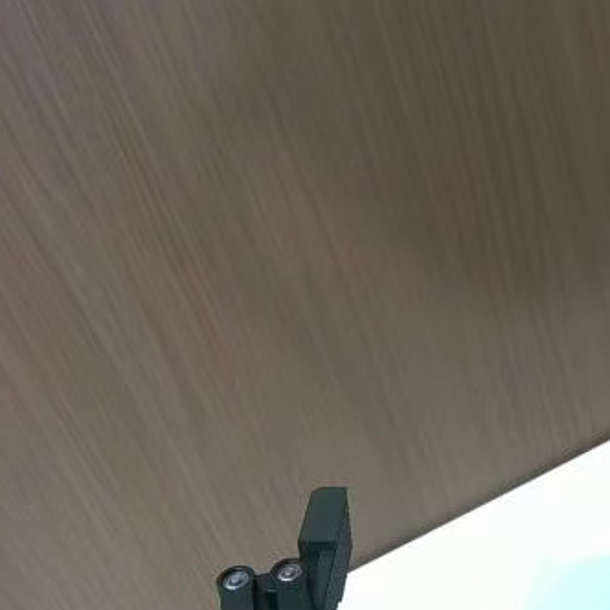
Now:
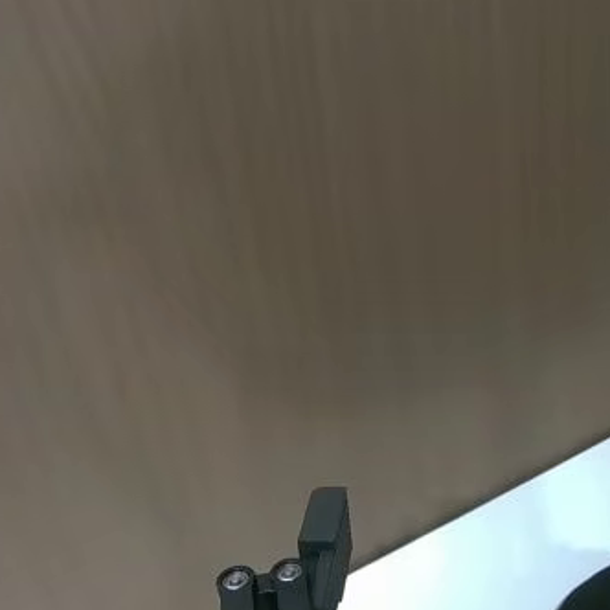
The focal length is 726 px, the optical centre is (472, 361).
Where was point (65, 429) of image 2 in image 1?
[261, 324]
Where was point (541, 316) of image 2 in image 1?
out of view
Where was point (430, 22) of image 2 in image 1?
out of view
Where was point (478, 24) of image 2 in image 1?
out of view
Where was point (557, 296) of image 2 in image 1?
out of view
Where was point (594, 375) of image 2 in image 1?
out of view
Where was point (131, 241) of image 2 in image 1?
[300, 136]
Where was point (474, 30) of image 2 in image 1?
out of view
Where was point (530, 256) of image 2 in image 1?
out of view
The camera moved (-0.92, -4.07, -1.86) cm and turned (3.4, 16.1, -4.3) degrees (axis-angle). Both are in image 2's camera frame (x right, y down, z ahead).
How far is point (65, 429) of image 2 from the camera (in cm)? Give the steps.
Match in image 1: (261, 324)
Lens distortion: small
Without the rotation = (261, 324) rotated by (-3.4, -16.1, 4.3) degrees = (16, 339)
Parallax in y = 339 - 429 = -90 px
Pixels from centre = 339 - 361 = -22 px
Depth = (focal length · move down - pixels from centre · move ahead) / parallax = (726 · (-4.07) - (-22) · (-1.86)) / (-90) = (-2954.82 - 40.92) / (-90) = -2995.74 / (-90) = 33.3 cm
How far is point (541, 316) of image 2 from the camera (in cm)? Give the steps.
Match in image 1: out of view, so can't triangulate
Depth ≈ 51.4 cm
